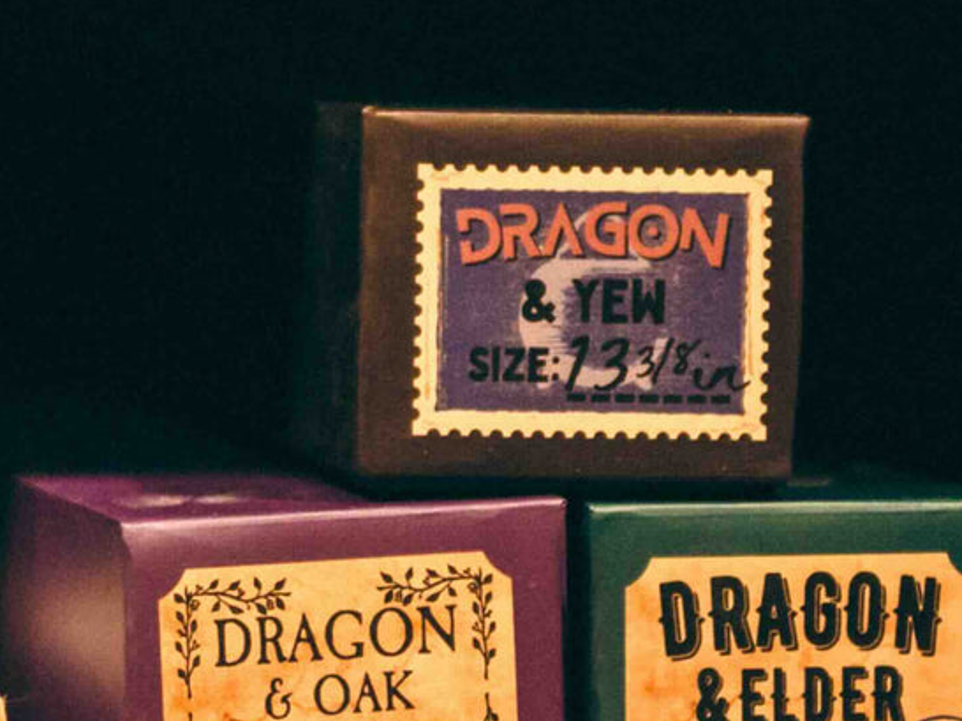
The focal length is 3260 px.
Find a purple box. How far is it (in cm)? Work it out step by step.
Location: (288, 679)
Edges: (7, 644), (557, 716)
Apparent span = sqrt((557 - 7)^2 + (716 - 644)^2) = 555 px
Actual span: about 7.2 cm
Depth = focal length * actual span / apparent span = 3260 * 7.2 / 555 = 42.3 cm
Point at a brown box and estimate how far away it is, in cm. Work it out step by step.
Location: (552, 295)
Edges: (314, 295), (797, 289)
Apparent span = sqrt((797 - 314)^2 + (295 - 289)^2) = 483 px
Actual span: about 6.4 cm
Depth = focal length * actual span / apparent span = 3260 * 6.4 / 483 = 43.2 cm
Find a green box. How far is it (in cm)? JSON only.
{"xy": [795, 679], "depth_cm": 43.3}
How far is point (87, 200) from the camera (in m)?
0.568
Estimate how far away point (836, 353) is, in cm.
56.8
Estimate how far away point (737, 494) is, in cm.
43.6
